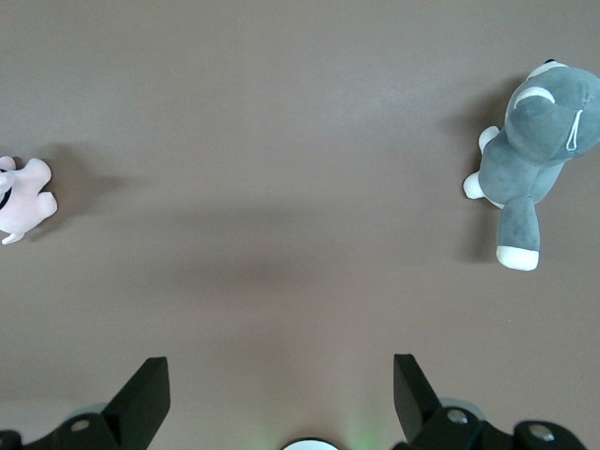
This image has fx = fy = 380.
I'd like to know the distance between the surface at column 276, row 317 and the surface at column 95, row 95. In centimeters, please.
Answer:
It comes to 46.3 cm.
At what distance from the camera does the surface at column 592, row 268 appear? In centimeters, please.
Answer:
61.0 cm.
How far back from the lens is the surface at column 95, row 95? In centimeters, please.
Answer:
Estimated at 59.7 cm.
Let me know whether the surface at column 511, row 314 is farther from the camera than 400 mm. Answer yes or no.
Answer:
Yes.
